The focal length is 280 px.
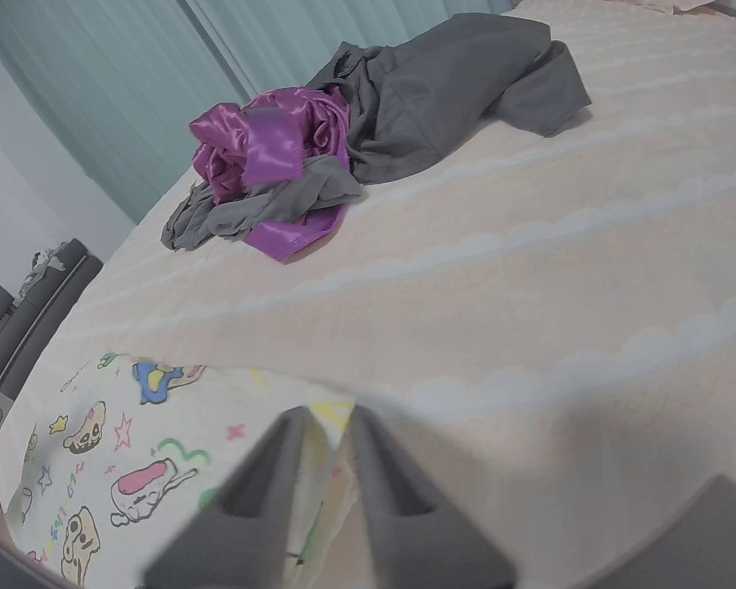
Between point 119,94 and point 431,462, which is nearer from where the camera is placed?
point 431,462

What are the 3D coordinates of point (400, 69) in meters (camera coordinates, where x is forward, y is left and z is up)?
(0.209, -0.037, 0.199)

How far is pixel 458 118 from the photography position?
0.672 feet

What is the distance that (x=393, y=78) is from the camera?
210mm

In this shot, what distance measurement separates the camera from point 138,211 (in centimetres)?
176.4

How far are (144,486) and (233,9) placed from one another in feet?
5.476

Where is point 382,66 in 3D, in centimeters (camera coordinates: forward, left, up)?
(22.9, -2.2, 22.2)

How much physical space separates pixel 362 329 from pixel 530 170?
15.3 cm

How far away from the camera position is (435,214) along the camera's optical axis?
18.1cm

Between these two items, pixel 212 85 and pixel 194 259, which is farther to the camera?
pixel 212 85

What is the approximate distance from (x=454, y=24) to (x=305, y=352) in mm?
378

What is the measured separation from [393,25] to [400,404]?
1.526 meters

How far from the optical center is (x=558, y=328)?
0.109 meters

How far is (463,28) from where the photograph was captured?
22.7 centimetres

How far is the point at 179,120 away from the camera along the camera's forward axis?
1.258 metres

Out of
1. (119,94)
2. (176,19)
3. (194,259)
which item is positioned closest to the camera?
(194,259)

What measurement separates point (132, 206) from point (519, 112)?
258.9 centimetres

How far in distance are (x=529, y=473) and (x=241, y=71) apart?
1.666m

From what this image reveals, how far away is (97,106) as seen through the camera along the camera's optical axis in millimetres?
1054

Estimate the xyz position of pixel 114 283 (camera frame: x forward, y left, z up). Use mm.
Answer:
(423, 498, 10)

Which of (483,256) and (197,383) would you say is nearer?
(197,383)

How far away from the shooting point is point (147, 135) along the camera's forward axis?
1296 mm

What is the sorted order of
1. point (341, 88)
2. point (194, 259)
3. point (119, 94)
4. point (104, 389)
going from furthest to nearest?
point (119, 94) → point (194, 259) → point (341, 88) → point (104, 389)
